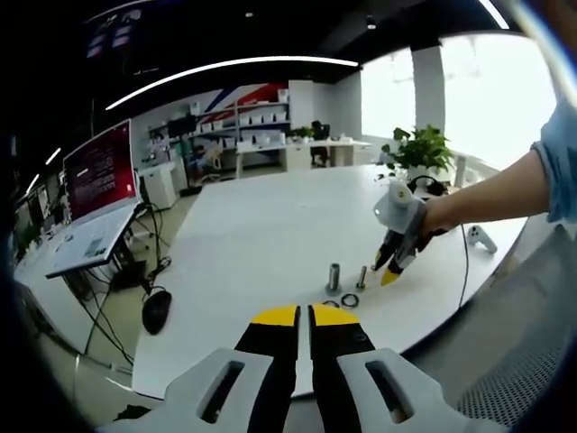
- Which lies at the greater depth: the surface at (416, 307) or the surface at (313, 195)?
= surface at (313, 195)
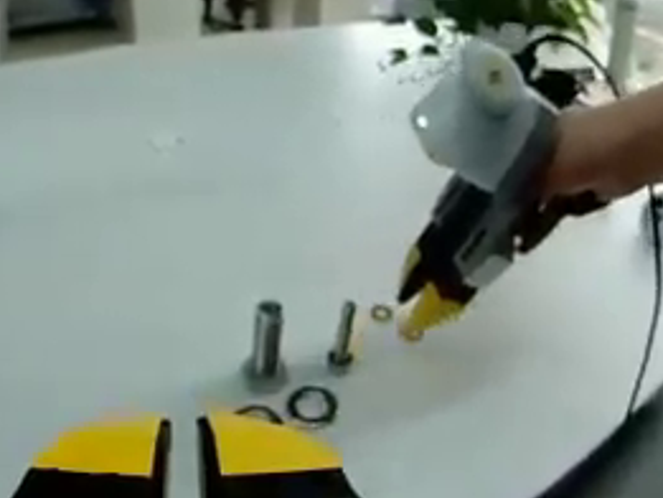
- Which lies at the greater depth: the surface at (1, 473) or the surface at (344, 372)?
= surface at (344, 372)
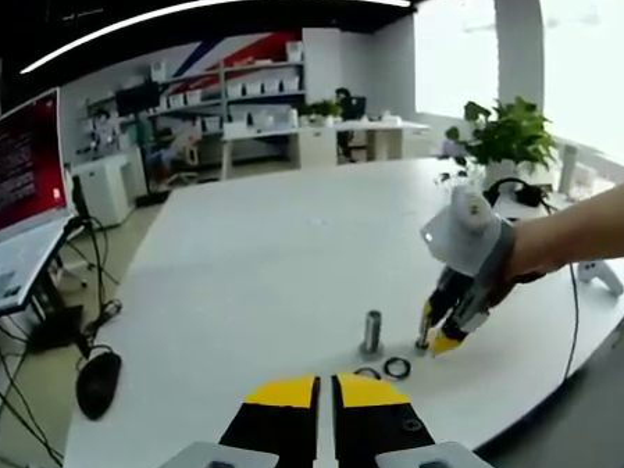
- Which lies at the greater depth: the surface at (164, 65) or the surface at (264, 240)?
= surface at (164, 65)
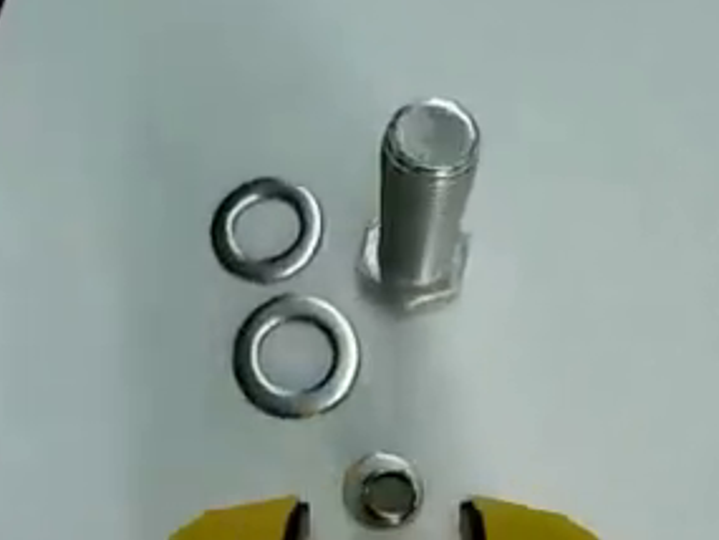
- Which lies at the greater depth: the surface at (364, 513) or the surface at (54, 1)?
= surface at (54, 1)
